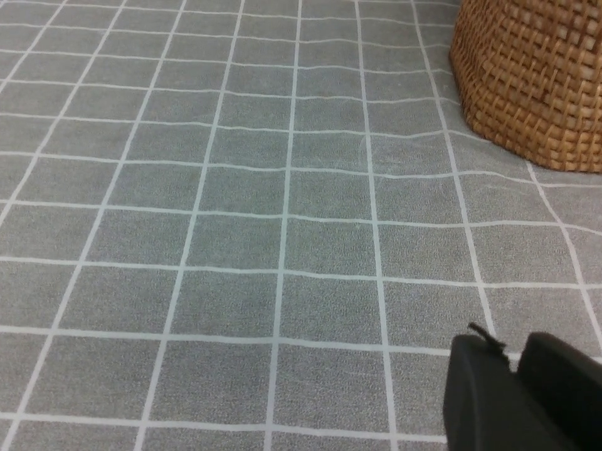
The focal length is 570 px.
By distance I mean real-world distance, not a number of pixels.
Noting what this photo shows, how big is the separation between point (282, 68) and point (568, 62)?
0.645 ft

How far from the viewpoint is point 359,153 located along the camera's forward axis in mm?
353

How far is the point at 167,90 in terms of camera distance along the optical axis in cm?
39.4

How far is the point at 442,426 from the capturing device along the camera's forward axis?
0.23m

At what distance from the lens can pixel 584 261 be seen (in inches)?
11.64

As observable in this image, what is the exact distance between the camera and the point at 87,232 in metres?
0.29

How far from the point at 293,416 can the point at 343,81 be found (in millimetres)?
266

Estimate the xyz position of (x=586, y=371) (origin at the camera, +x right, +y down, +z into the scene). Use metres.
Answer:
(0.048, 0.025, 0.097)

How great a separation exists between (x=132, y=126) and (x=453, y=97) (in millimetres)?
221

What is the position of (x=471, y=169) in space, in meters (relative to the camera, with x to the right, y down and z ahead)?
(0.103, -0.034, 0.347)

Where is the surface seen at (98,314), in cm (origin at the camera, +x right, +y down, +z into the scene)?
(-9.2, 4.1, 25.4)

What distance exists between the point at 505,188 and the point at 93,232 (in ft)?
0.76

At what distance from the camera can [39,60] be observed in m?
0.41

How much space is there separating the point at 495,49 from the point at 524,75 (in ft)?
0.08

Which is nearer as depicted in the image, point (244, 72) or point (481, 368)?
point (481, 368)

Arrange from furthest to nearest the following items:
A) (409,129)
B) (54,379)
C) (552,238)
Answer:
(409,129) → (552,238) → (54,379)

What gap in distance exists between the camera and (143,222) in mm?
298

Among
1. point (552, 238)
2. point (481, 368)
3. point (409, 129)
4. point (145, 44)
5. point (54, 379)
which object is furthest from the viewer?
point (145, 44)

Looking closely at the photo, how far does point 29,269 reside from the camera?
0.27m

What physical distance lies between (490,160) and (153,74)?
0.785 ft

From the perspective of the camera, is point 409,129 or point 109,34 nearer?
point 409,129

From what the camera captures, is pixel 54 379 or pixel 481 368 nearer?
pixel 481 368

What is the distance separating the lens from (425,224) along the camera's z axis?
309mm
